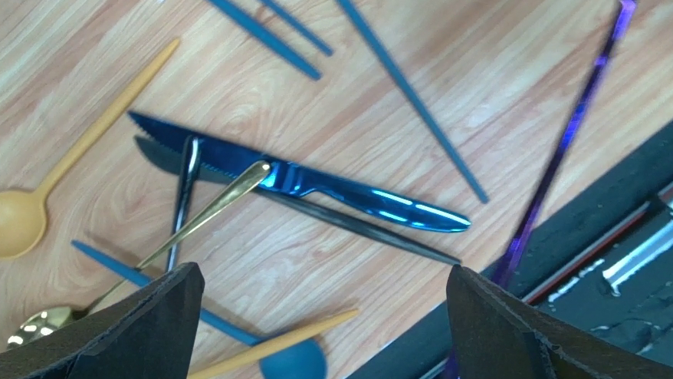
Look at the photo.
[request] Please tell me the depth of the loose cutlery located at (290,177) as seen from the camera. (Unit: centimeters) Round it.
[reply] 30 centimetres.
[request] How far does the spot at (440,212) lie from the point of view of this shot? (Unit: centimeters) Round it.
[reply] 30 centimetres.
[request] Determine the distance from the spot at (139,64) to the loose cutlery located at (290,177). (Unit: centimeters) Round it.
[reply] 11 centimetres.
